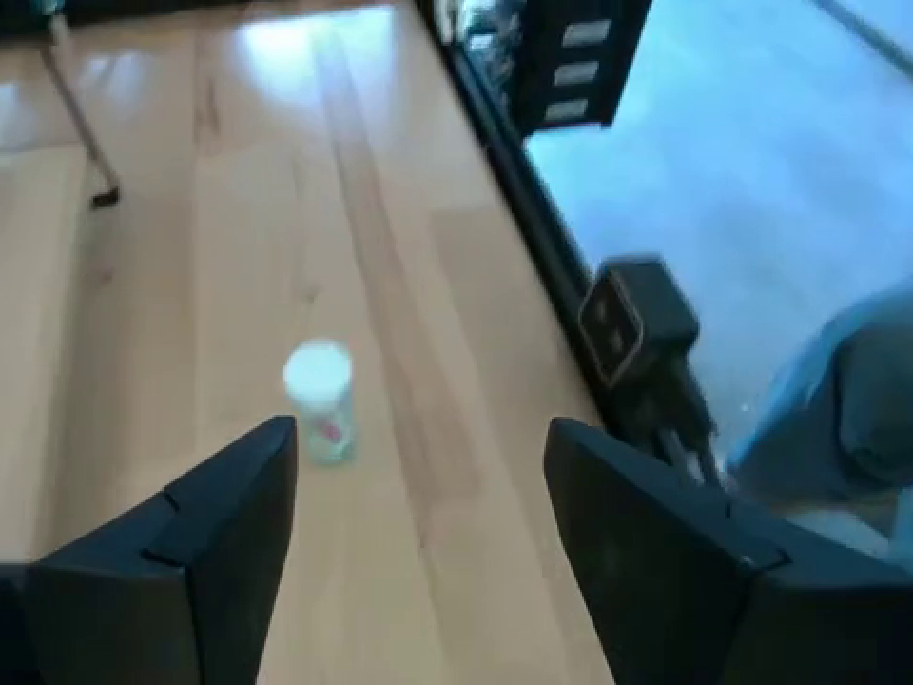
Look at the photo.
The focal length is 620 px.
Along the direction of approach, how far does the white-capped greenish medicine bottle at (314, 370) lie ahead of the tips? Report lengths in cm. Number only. 12.8
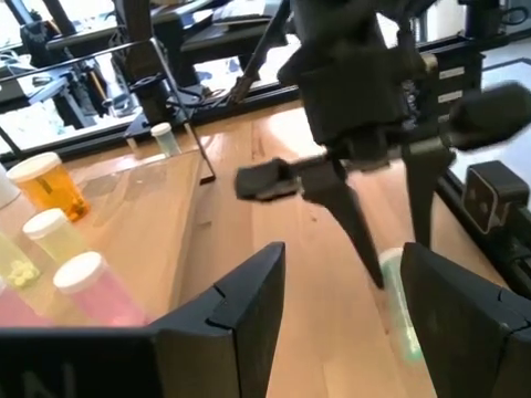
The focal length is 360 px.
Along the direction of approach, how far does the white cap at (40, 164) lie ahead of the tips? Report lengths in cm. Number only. 24.5
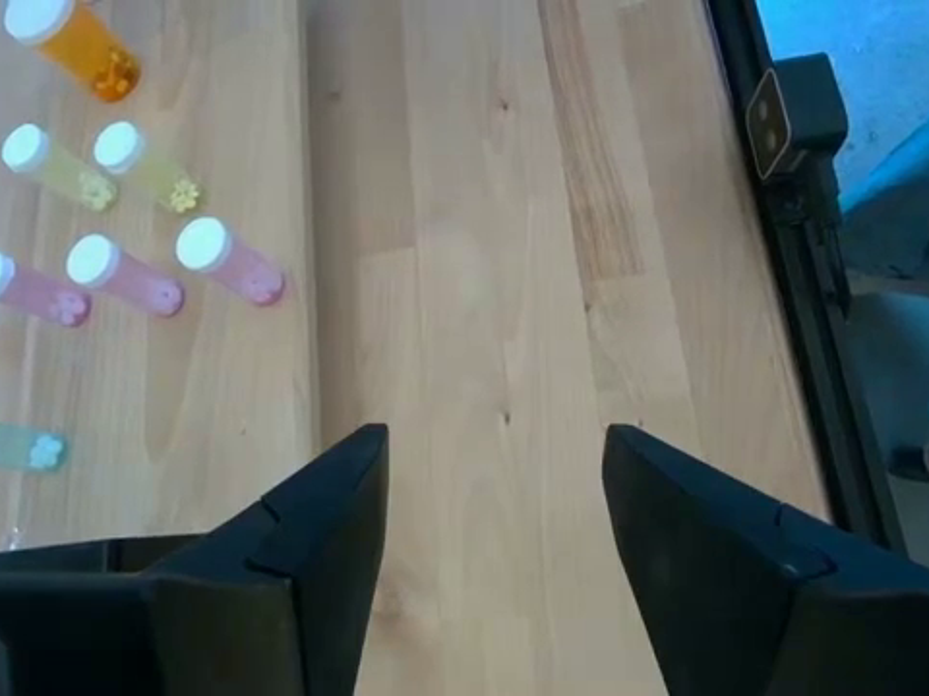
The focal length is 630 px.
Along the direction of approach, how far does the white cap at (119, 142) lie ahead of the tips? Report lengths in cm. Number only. 25.1
